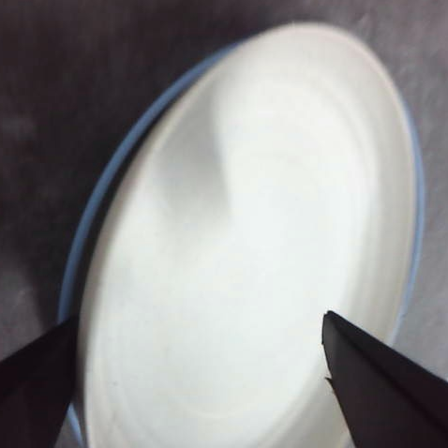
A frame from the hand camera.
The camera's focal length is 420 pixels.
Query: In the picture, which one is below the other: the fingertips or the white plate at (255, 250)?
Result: The fingertips appear below the white plate at (255, 250) in the picture.
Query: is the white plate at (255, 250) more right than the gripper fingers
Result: yep
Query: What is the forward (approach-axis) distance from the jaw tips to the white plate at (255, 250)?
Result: Roughly 2.6 in ahead of the tips.
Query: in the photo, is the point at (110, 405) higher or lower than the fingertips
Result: The point at (110, 405) is lower in the photo.
